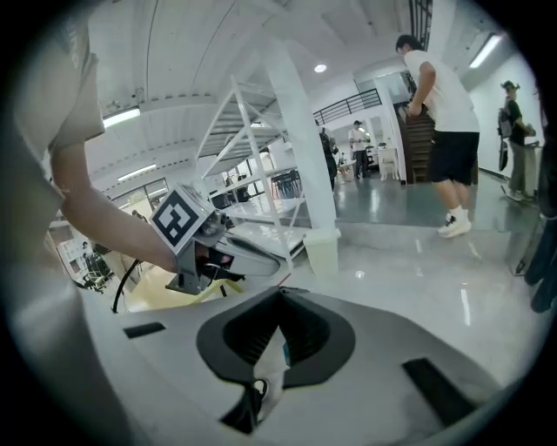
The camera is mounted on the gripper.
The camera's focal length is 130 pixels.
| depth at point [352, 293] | 0.9 m |
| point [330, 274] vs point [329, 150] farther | point [329, 150] |
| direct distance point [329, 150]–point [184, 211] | 2.6 m |
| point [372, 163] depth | 4.3 m |
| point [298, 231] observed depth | 1.8 m |
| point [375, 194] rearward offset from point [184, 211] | 1.8 m |
